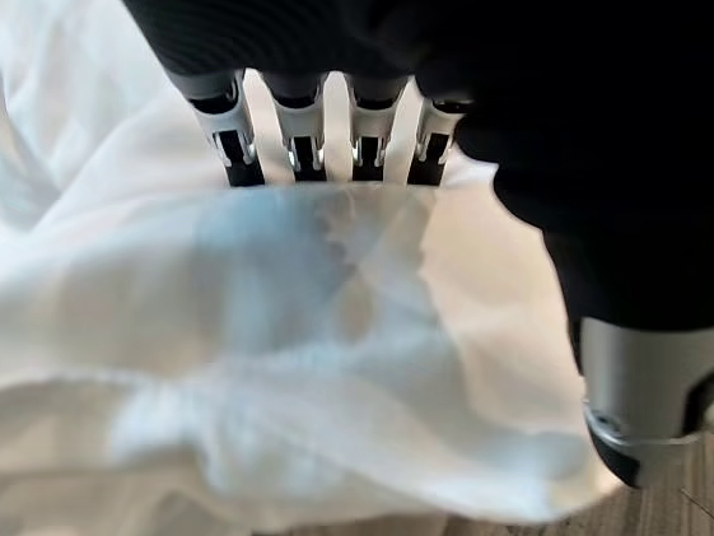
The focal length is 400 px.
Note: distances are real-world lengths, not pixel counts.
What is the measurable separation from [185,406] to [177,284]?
40 mm

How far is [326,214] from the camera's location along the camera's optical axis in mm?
153

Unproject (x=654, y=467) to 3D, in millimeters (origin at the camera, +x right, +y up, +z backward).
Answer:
(67, -45, -87)

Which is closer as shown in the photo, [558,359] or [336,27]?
[336,27]

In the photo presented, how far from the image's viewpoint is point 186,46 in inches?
2.83

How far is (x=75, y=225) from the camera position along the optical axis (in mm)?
142

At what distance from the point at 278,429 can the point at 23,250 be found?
0.104 metres

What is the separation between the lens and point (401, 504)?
0.125 m

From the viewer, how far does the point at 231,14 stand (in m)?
0.064

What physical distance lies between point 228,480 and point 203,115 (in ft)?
0.358

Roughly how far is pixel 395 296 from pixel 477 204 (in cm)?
5.4

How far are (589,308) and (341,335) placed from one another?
0.084 meters

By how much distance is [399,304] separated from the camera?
0.146m

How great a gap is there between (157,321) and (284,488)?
0.068 metres

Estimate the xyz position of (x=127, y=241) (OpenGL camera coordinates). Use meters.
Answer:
(-0.076, 0.009, -0.134)

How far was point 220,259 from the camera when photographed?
139 millimetres

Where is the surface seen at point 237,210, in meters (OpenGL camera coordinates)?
(-0.043, 0.021, -0.146)

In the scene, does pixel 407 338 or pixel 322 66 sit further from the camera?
pixel 407 338

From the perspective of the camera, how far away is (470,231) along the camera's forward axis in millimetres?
160

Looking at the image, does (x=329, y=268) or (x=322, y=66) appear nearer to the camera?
(x=322, y=66)

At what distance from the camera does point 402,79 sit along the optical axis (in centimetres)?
10.9
